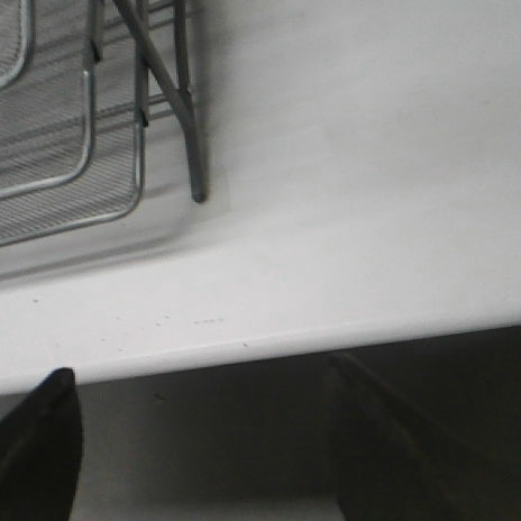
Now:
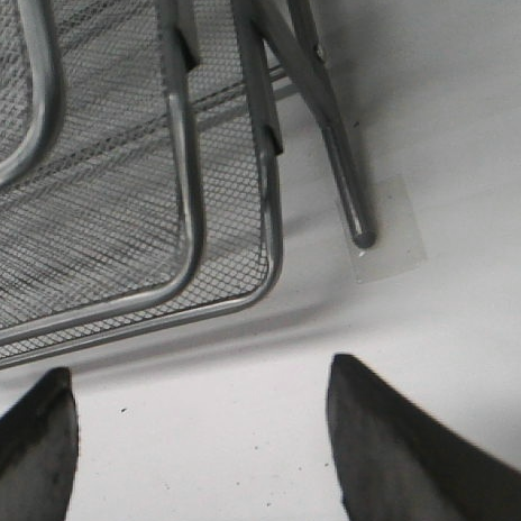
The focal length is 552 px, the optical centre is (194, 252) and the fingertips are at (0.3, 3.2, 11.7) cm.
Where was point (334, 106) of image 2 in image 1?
[192, 121]
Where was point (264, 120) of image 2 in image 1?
[140, 106]
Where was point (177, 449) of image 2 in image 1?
[68, 322]
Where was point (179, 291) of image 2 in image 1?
[77, 177]
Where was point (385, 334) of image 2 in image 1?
[202, 251]
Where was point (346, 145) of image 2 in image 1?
[196, 144]
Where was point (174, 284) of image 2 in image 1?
[74, 173]
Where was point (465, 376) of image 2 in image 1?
[239, 273]
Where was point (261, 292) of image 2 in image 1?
[128, 207]
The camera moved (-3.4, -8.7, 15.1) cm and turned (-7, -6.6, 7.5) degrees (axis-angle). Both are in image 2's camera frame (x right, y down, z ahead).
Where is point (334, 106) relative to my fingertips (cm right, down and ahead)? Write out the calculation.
In image 1: (192, 121)
Lens distortion: small
Without the rotation = (192, 121) rotated by (7, 6.6, -7.5) degrees = (234, 44)
Parallax in x = 234 - 334 = -100 px
Pixels from centre = 234 - 194 = 40 px
Depth = (focal length × move right - pixels from centre × move ahead) / parallax = (552 × (-3.4) - 40 × 15.1) / (-100) = (-1876.8 - 604) / (-100) = -2480.8 / (-100) = 24.8 cm
Right of the camera = (x - centre x) × depth / focal length = (334 - 194) × 24.8 / 552 = 6.3 cm
Down from the camera = (y - centre y) × depth / focal length = (106 - 252) × 24.8 / 552 = -6.6 cm
Offset = (right, down, depth) - fingertips = (6.3, -6.6, 24.8) - (0.3, 3.2, 11.7) = (6.0, -9.8, 13.1) cm
Between the fingers? no
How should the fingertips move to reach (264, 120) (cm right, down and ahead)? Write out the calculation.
In image 1: (140, 106)
Lens distortion: small
Without the rotation = (140, 106) rotated by (7, 6.6, -7.5) degrees = (179, 37)
Parallax in x = 179 - 264 = -85 px
Pixels from centre = 179 - 194 = -15 px
Depth = (focal length × move right - pixels from centre × move ahead) / parallax = (552 × (-3.4) - (-15) × 15.1) / (-85) = (-1876.8 - (-226.5)) / (-85) = -1650.3 / (-85) = 19.4 cm
Right of the camera = (x - centre x) × depth / focal length = (264 - 194) × 19.4 / 552 = 2.5 cm
Down from the camera = (y - centre y) × depth / focal length = (120 - 252) × 19.4 / 552 = -4.6 cm
Offset = (right, down, depth) - fingertips = (2.5, -4.6, 19.4) - (0.3, 3.2, 11.7) = (2.2, -7.8, 7.7) cm
Between the fingers? no
